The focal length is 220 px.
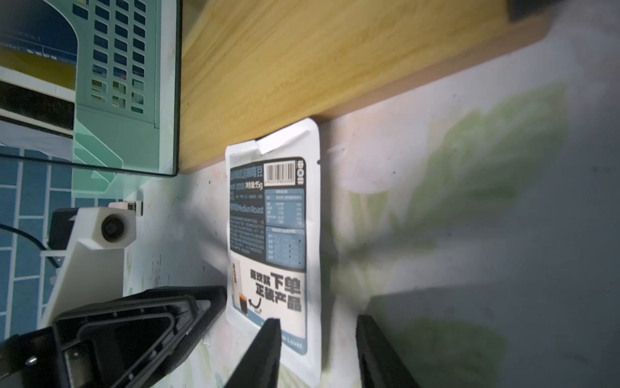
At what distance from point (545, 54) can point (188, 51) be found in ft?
0.936

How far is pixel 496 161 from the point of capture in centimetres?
7.0

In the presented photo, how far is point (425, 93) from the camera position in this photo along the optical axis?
8.4cm

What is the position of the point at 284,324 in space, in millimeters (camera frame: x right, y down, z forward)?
(-16, 65, 124)

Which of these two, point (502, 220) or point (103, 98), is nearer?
point (502, 220)

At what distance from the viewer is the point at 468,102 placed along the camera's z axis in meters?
0.076

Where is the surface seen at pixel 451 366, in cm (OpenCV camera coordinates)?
(4.8, 5.3, 7.6)

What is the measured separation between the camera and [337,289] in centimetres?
10.8

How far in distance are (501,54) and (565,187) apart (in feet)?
0.138

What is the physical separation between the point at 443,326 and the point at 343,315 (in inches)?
1.72

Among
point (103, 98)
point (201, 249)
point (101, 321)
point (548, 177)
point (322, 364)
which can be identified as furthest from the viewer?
point (103, 98)

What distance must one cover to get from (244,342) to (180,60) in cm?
28.8

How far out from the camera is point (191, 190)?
0.810 feet

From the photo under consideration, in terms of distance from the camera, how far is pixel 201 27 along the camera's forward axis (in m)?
0.206

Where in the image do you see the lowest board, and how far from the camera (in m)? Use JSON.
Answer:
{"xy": [302, 60], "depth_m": 0.114}

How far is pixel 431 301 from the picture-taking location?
81mm

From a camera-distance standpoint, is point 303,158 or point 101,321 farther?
point 101,321

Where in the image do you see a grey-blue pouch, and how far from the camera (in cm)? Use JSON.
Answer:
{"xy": [275, 235], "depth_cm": 12.5}

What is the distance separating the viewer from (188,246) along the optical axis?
24.7 cm
